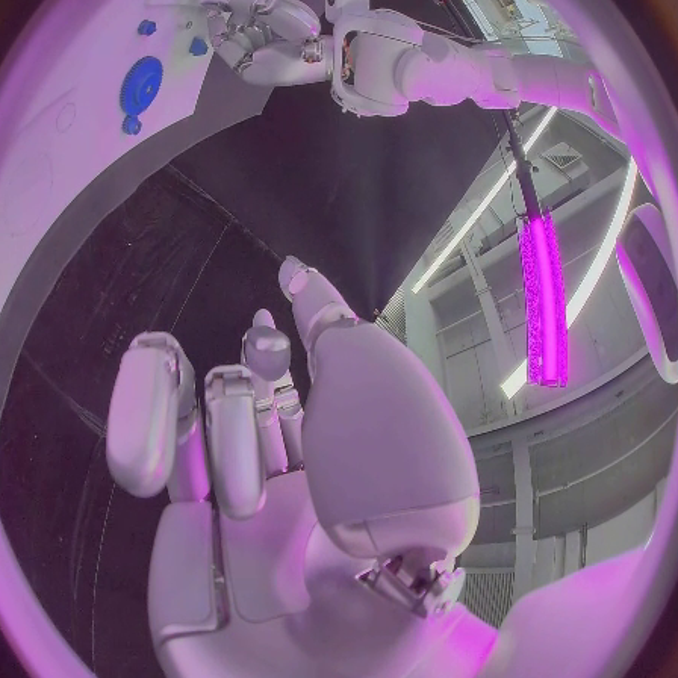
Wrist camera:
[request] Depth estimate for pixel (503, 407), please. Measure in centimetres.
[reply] 194.4 cm
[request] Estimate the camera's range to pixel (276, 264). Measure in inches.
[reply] 35.5 in
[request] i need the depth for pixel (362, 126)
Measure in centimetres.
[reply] 73.4 cm
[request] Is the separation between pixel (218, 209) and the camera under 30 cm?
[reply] no
